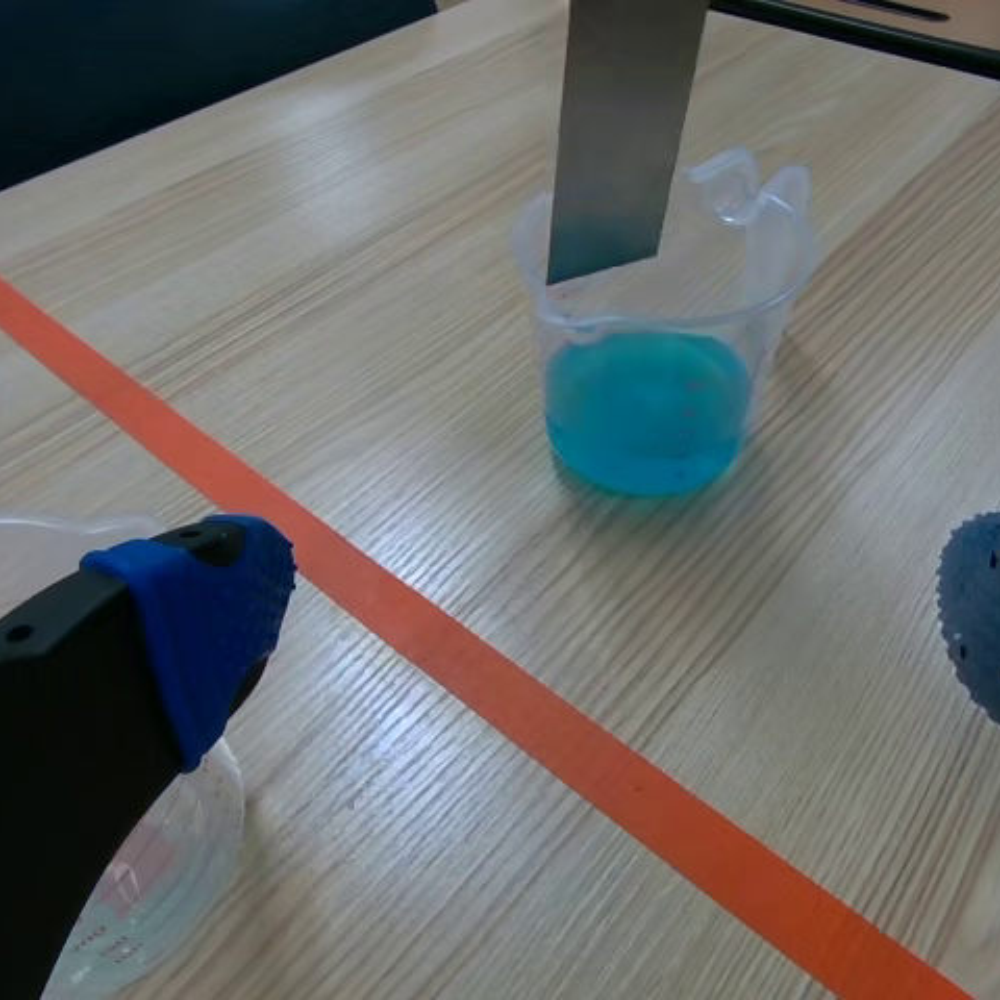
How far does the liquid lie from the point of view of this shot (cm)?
about 25.9 centimeters
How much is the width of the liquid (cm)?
about 6.7 centimeters
